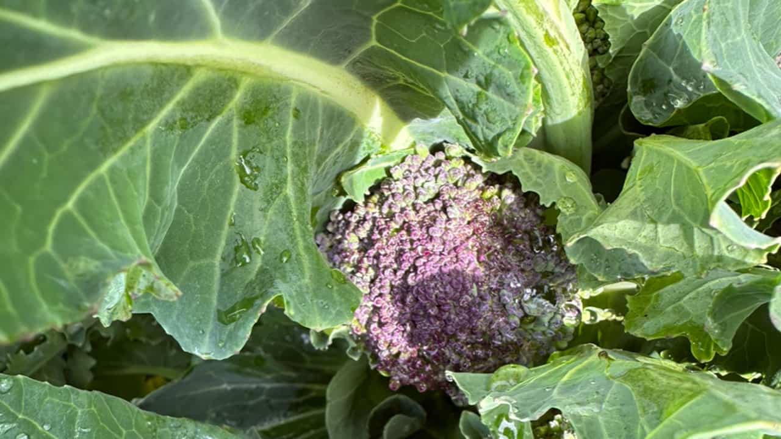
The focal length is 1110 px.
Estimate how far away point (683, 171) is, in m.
0.347
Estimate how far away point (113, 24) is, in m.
0.310
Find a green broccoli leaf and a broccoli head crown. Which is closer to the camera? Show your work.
Green broccoli leaf: at (257, 384), depth ≈ 48.1 cm
Broccoli head crown: at (452, 274), depth ≈ 40.2 cm
Depths: 40.2 < 48.1
Closer: broccoli head crown
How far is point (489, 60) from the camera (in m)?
0.325
